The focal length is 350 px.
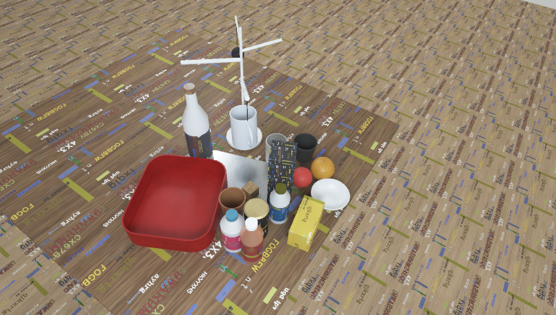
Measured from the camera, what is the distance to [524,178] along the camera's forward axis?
7.360 ft

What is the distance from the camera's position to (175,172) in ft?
3.658

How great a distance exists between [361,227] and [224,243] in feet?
3.940

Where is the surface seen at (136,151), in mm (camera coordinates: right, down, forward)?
(-477, -19, 1172)

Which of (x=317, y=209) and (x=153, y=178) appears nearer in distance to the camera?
(x=317, y=209)

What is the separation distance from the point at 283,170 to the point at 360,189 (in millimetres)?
1297

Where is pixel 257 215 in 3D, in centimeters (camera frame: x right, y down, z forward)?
(-5.2, 14.7, 88.3)

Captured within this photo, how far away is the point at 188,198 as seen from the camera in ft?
3.446

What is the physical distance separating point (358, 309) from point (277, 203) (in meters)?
1.007

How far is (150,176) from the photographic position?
1.079 meters

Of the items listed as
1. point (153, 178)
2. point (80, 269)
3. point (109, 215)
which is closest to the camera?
point (80, 269)

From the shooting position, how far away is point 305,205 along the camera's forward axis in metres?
0.972

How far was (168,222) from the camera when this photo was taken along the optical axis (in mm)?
993

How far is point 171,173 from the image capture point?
1.111 metres

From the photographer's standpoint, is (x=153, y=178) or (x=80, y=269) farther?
(x=153, y=178)

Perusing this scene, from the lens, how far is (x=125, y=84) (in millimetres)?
1410

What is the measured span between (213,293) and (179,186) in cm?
35.8

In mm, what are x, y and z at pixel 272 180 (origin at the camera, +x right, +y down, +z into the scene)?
(-16, 65, 969)

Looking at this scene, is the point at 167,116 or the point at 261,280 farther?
the point at 167,116

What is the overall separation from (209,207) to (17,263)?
1.342m

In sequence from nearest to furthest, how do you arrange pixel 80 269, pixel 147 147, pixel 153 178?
pixel 80 269 → pixel 153 178 → pixel 147 147

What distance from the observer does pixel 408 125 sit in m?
2.533

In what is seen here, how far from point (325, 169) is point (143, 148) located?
24.29 inches
